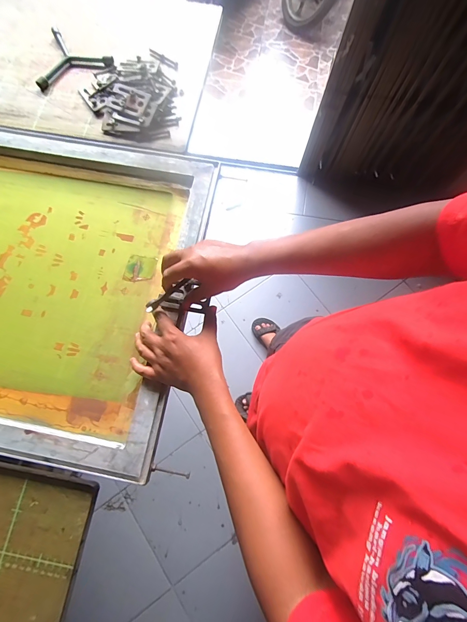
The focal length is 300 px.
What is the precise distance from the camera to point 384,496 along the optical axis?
18.8 centimetres

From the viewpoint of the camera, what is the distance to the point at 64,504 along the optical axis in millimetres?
414

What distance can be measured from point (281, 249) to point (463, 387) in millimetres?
257

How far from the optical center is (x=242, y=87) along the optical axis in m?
1.868

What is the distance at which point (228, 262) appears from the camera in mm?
404

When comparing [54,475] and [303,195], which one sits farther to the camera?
[303,195]

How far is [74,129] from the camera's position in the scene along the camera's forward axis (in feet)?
1.897

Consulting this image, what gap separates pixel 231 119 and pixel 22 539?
2.096 meters

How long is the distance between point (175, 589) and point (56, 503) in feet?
3.593

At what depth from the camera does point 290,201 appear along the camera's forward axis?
1.641 m

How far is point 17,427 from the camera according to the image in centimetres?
43.6

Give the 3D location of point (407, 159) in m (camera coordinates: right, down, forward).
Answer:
(0.857, -0.747, 1.482)

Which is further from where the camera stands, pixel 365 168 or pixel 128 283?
pixel 365 168

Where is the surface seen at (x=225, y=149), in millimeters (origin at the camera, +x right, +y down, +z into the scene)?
(-49, -986, 1831)

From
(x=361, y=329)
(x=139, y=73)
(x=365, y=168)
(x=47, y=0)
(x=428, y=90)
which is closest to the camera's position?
(x=361, y=329)

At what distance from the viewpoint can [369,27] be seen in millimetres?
985

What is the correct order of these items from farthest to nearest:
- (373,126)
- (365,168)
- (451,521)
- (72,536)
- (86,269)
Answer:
1. (365,168)
2. (373,126)
3. (86,269)
4. (72,536)
5. (451,521)

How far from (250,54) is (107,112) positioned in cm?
193.9

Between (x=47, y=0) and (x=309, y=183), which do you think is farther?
(x=309, y=183)

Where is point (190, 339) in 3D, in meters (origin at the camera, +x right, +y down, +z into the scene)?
(-0.060, 0.040, 0.424)

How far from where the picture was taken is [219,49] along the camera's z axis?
6.193 feet

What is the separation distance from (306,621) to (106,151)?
0.669 meters

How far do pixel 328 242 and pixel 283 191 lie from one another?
1400 mm
